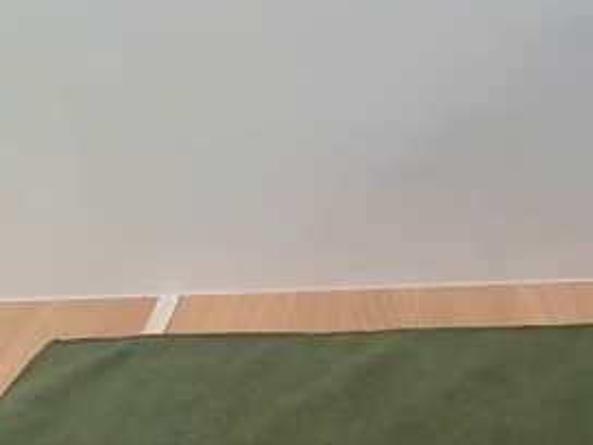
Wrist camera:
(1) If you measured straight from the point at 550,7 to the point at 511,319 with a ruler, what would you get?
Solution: Around 16.0cm.
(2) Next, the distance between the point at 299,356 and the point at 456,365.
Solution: Around 8.0cm.
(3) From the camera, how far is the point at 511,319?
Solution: Around 44.5cm.
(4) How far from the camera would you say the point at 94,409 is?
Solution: Around 40.5cm.
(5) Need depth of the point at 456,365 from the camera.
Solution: Around 40.5cm.
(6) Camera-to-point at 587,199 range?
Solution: Around 45.7cm.
